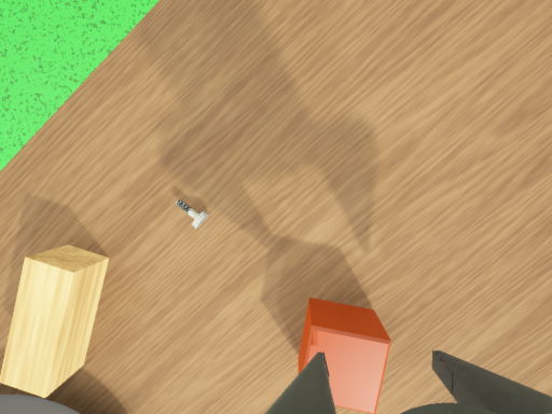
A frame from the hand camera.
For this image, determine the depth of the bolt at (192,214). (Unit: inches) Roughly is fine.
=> 8 in
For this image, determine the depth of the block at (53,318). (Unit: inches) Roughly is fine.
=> 7 in
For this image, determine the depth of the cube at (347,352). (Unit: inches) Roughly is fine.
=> 6 in
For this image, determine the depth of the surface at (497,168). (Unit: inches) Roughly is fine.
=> 7 in
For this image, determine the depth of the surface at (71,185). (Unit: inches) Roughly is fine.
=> 8 in
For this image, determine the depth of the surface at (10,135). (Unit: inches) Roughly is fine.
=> 38 in
